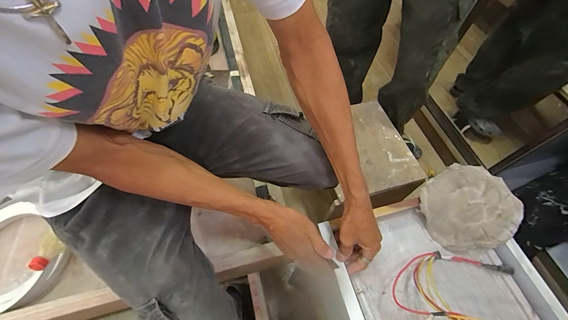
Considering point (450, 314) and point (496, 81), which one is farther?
point (496, 81)

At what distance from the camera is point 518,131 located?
137.6 cm

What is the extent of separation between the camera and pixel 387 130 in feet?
2.868

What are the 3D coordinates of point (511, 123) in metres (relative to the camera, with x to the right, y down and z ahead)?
(1.292, -0.209, 1.392)

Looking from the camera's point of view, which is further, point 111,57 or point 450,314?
point 450,314

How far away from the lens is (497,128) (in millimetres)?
1178

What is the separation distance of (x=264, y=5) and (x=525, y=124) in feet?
5.592

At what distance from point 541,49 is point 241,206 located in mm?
1306

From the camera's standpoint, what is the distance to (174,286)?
385mm

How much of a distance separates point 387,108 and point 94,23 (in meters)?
0.908

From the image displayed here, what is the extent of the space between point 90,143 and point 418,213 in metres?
0.570

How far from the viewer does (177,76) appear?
0.959 ft

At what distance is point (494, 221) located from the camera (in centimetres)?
48.0

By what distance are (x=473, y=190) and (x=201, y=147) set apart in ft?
1.802

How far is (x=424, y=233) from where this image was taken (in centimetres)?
50.6

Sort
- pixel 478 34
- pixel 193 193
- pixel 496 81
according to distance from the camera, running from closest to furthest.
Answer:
pixel 193 193 → pixel 496 81 → pixel 478 34

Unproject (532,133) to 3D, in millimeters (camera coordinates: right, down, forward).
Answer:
(1329, -141, 1314)

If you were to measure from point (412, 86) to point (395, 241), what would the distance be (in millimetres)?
488

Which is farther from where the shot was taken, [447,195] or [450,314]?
[447,195]

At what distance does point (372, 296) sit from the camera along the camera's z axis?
0.446 m

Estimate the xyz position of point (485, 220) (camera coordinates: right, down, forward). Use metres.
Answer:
(0.396, 0.118, 0.483)

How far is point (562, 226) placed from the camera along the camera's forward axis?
0.838m

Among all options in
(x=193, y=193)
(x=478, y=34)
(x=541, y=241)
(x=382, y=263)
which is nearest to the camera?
(x=193, y=193)
